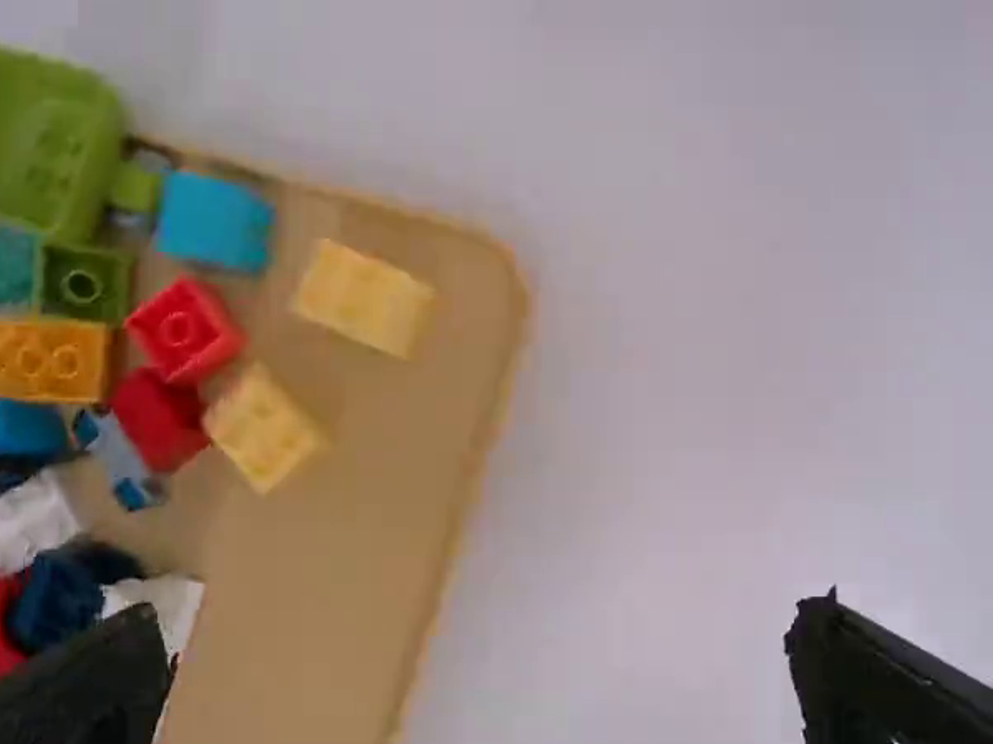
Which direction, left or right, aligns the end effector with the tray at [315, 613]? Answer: That's left.
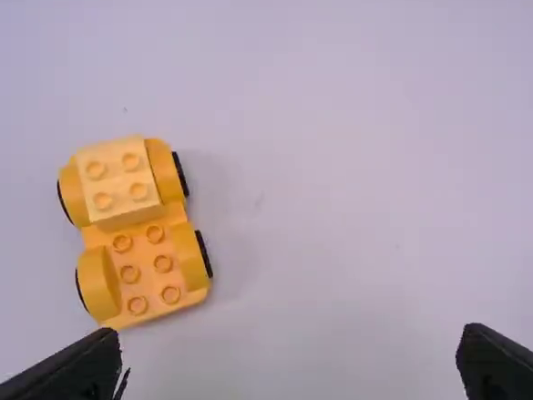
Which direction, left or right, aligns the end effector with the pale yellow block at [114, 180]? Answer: That's left.
